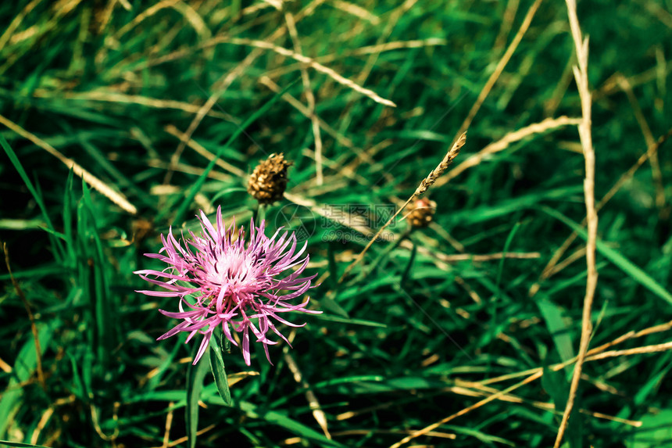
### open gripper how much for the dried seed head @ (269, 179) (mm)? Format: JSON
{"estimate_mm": 11}

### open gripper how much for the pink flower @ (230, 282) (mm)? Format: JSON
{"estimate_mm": 46}

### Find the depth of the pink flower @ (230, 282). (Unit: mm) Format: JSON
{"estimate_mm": 150}

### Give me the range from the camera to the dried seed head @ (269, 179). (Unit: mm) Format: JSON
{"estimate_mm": 165}

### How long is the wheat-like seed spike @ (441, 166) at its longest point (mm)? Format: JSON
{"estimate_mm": 20}

